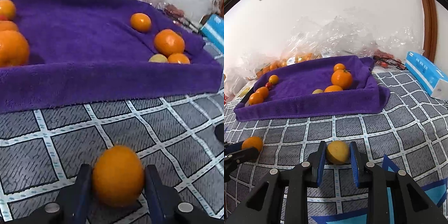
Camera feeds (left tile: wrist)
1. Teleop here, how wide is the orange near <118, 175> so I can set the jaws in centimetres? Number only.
3.0
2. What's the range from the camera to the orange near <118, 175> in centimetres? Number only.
10.4
